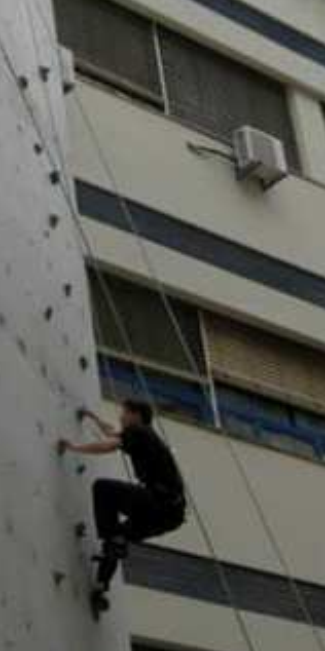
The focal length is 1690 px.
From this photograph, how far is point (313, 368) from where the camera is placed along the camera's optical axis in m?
13.9

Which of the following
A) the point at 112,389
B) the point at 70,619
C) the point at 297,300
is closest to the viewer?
the point at 70,619

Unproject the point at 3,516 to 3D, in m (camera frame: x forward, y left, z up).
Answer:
(6.91, 0.65, -0.79)

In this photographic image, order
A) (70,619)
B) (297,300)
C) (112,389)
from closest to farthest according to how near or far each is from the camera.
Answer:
(70,619) → (112,389) → (297,300)

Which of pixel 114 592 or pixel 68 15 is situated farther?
pixel 68 15

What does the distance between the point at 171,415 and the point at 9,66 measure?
3.78m

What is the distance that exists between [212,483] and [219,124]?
3880 millimetres

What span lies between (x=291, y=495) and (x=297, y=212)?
294 centimetres

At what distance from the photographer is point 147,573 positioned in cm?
1097

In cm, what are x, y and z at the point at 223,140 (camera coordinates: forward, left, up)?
(1422, -51, 156)

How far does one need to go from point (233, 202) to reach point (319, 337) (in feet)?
4.32

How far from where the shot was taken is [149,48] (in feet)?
46.8

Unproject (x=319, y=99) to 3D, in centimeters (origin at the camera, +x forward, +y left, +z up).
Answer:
(1576, -146, 211)

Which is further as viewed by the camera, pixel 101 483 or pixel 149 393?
pixel 149 393

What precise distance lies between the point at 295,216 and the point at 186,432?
3099 mm

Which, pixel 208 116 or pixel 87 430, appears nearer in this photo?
pixel 87 430

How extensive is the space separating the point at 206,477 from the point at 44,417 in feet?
14.2

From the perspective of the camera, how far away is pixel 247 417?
1301cm

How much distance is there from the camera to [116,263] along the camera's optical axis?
12.3 m

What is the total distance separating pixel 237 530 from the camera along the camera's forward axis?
39.1 ft

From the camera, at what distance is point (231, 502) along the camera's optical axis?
12.0m

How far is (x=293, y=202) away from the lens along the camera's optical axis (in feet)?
47.4

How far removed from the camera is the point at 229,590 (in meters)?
11.4
